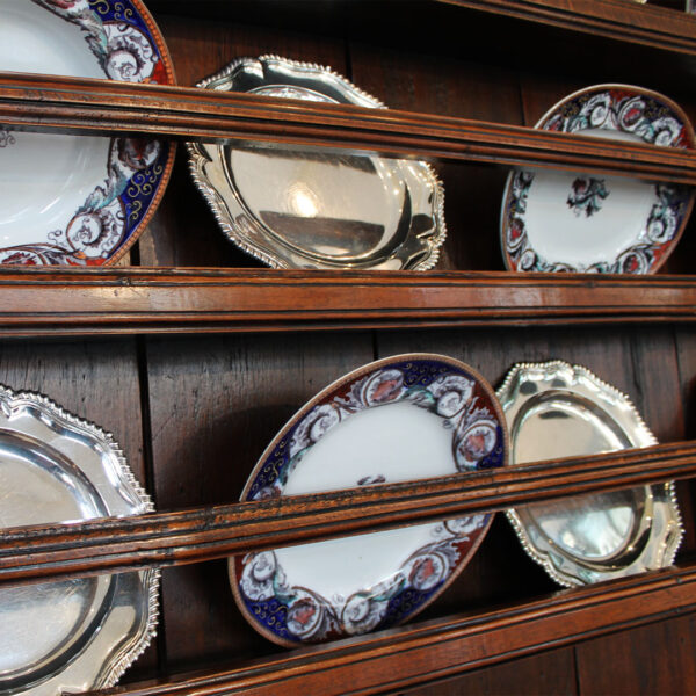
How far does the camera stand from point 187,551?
41 cm

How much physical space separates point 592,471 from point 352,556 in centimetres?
19

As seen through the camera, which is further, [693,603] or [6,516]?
[693,603]

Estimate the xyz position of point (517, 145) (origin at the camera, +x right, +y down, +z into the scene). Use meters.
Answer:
(0.13, -0.15, 0.55)

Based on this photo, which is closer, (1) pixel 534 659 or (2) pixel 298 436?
(2) pixel 298 436

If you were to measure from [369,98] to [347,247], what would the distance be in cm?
14

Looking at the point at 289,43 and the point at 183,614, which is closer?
the point at 183,614

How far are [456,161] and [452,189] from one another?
13 centimetres

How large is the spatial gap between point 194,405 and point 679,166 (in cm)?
46

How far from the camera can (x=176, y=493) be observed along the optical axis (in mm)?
523

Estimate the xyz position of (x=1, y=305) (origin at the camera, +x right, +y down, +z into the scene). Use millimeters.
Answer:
(-191, -23, 396)

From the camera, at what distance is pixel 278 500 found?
0.43m

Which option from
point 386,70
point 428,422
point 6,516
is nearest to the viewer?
point 6,516

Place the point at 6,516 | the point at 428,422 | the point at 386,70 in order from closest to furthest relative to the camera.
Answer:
the point at 6,516 < the point at 428,422 < the point at 386,70

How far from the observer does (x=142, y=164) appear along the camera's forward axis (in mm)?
491

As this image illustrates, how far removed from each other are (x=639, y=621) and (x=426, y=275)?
325mm

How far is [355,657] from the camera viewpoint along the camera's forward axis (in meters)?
0.48

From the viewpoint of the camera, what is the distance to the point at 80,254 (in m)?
0.48

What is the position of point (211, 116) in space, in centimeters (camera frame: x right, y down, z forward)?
(-9, -15, 45)

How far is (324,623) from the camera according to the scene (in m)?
0.53

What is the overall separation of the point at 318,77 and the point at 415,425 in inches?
11.8

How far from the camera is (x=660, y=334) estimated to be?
0.75 metres

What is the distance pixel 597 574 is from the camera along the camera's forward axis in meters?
0.62
